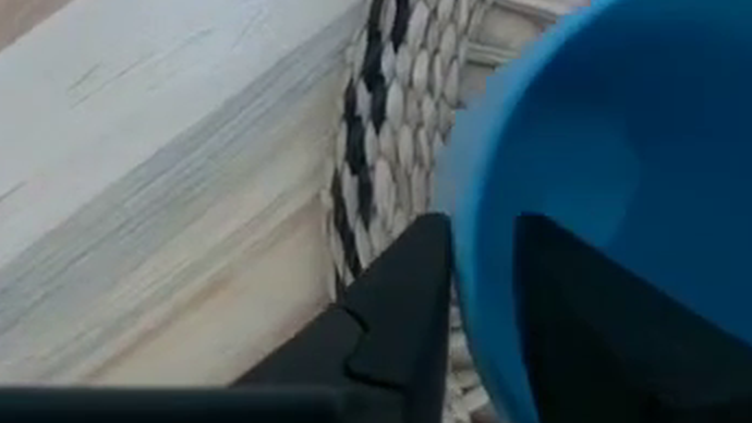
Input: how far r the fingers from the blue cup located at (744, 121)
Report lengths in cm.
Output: 6.4
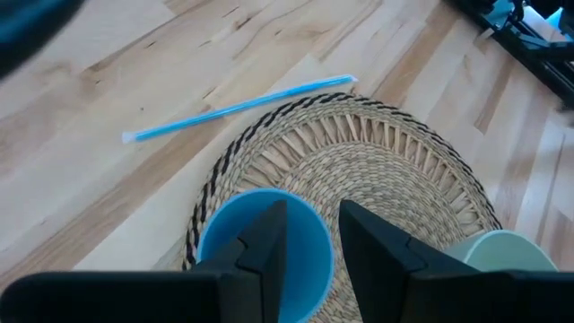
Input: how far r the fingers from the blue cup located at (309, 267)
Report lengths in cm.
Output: 8.7
